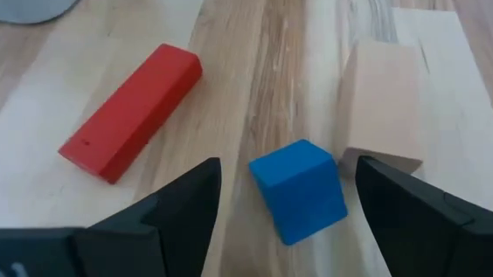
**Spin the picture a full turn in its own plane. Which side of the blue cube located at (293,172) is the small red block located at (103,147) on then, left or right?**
left

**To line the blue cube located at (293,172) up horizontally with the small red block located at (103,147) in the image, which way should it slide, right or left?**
left

